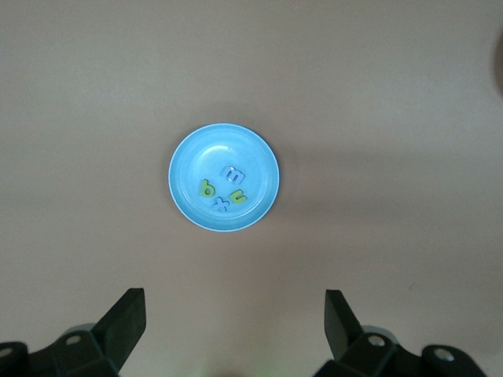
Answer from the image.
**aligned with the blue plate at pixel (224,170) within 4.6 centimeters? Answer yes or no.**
No.

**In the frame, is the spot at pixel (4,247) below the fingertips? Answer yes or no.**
No.

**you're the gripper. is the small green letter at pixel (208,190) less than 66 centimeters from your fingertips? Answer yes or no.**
Yes.

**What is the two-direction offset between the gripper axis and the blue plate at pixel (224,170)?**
Left: 4.6 centimeters and up: 6.6 centimeters.

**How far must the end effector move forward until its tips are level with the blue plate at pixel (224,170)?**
41.2 centimeters.

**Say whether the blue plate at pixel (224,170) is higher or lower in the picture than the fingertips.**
Higher.

